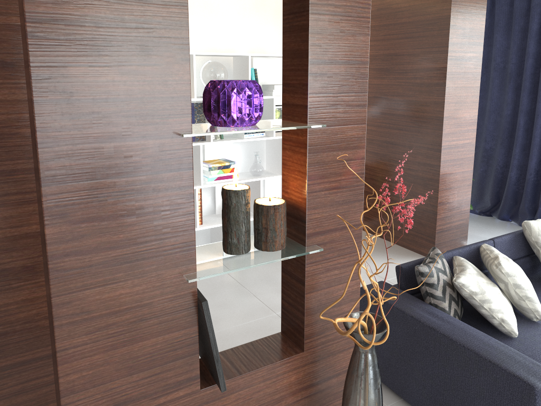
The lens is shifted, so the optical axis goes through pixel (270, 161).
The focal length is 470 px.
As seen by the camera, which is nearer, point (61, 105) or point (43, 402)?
point (61, 105)

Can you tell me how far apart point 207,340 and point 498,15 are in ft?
17.4

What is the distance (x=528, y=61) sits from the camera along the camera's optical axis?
490 centimetres

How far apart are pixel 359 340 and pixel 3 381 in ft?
9.50

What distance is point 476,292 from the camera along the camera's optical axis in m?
2.41

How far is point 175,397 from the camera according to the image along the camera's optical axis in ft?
3.24

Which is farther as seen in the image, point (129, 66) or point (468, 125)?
point (468, 125)

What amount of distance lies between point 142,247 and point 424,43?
12.3ft

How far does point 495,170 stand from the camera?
535cm

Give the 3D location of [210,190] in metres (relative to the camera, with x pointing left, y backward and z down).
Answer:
(0.55, -4.24, 0.26)

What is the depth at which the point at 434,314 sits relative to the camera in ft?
7.42

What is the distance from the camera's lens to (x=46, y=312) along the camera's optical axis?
203cm

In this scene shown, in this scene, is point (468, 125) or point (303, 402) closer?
point (303, 402)

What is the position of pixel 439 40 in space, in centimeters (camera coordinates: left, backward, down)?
(-143, -393, -101)

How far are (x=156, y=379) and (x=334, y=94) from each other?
721 millimetres

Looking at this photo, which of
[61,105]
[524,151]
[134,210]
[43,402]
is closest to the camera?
[61,105]

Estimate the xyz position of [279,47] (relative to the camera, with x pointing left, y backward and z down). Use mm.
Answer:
(-82, -4375, -1068)

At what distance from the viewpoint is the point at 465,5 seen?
12.7ft

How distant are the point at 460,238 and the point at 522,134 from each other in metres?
1.54

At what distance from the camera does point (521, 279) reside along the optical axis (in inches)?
102

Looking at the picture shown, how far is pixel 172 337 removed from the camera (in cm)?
96

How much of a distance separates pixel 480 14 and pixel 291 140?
11.8ft

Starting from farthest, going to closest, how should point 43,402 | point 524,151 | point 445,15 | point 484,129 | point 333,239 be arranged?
point 484,129 → point 524,151 → point 445,15 → point 43,402 → point 333,239
